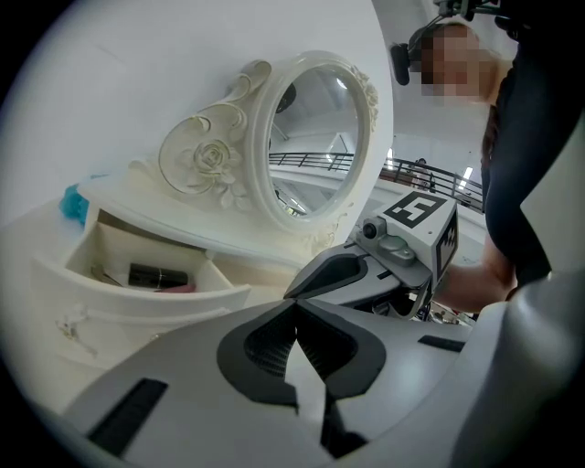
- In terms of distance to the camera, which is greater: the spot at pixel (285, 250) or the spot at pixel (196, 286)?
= spot at pixel (285, 250)
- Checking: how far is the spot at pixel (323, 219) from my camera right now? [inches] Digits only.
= 20.6
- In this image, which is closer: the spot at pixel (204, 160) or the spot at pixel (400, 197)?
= spot at pixel (400, 197)
